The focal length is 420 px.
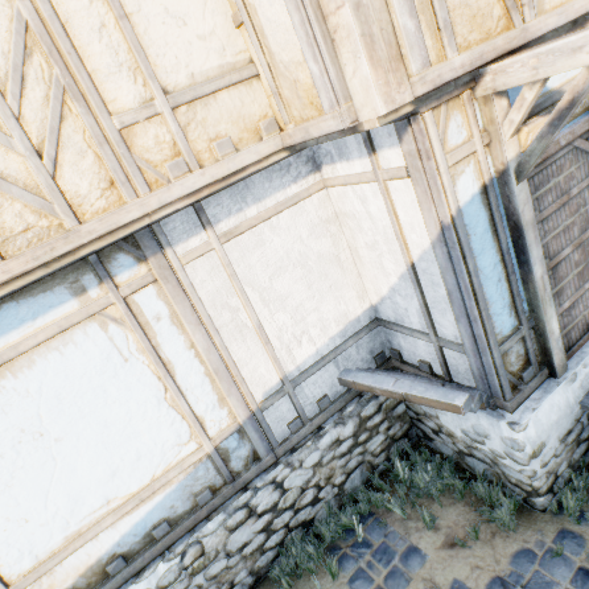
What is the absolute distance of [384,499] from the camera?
4911 mm

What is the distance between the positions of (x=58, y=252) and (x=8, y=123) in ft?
2.84

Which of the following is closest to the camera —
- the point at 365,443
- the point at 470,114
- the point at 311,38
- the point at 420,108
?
the point at 311,38

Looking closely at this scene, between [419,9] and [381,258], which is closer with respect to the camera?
[419,9]

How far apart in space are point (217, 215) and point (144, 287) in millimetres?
949

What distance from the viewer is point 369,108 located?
272cm

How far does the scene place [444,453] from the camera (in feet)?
16.9

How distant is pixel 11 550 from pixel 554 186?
18.7ft

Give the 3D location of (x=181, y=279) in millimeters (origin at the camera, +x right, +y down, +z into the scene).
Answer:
(-1055, -151, 3921)

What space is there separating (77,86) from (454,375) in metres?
4.23

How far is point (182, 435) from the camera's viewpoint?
422 cm

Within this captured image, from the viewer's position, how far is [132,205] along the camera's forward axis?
10.0 feet

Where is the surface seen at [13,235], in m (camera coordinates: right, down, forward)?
(-1.87, -0.40, 2.78)

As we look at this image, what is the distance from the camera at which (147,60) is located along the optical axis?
2951 millimetres

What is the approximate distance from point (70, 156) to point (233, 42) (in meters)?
1.54

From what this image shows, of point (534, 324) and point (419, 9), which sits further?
point (534, 324)

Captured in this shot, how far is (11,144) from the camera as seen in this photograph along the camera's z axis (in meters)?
2.66

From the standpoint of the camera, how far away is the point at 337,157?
412cm

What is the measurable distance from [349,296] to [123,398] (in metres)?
2.61

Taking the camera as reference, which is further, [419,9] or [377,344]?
[377,344]

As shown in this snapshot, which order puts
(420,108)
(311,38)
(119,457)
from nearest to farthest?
1. (311,38)
2. (420,108)
3. (119,457)

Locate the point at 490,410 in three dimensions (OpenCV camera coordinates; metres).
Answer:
(1.91, 1.11, 4.19)

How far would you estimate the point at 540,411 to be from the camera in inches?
157
